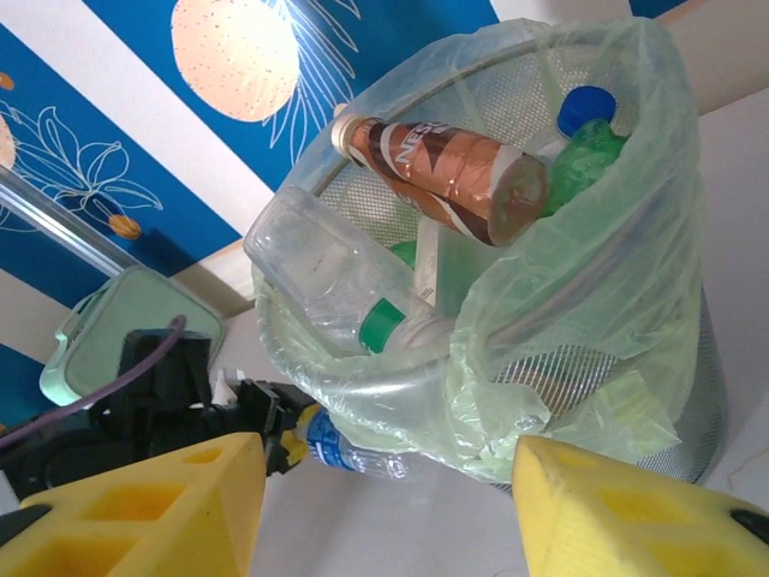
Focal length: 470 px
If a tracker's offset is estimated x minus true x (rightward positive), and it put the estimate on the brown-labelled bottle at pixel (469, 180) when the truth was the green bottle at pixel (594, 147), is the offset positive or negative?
negative
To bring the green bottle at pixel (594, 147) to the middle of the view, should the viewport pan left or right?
right
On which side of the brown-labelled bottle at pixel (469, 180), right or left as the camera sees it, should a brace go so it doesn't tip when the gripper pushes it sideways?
right
